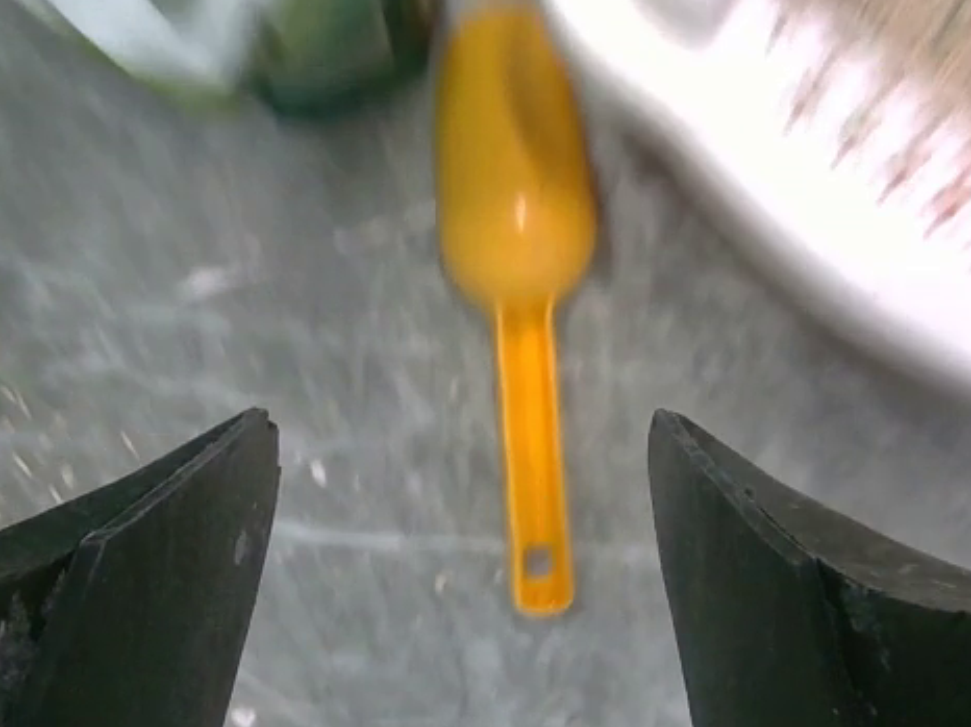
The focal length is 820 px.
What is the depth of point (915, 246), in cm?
21.4
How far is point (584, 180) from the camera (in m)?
0.299
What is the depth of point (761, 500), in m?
0.100
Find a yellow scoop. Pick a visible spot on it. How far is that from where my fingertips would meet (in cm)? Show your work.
Where the fingertips would meet: at (459, 430), depth ≈ 14.9 cm
Yellow scoop: at (511, 161), depth ≈ 28.6 cm
Ahead = object depth - fingertip depth = 28.6 - 14.9 = 13.7 cm
Right of the fingertips ≈ 1.3 cm
Down from the fingertips ≈ -7.7 cm
Distance = √(ahead² + right² + down²) = √(13.7² + 1.3² + (-7.7)²) = 15.8 cm
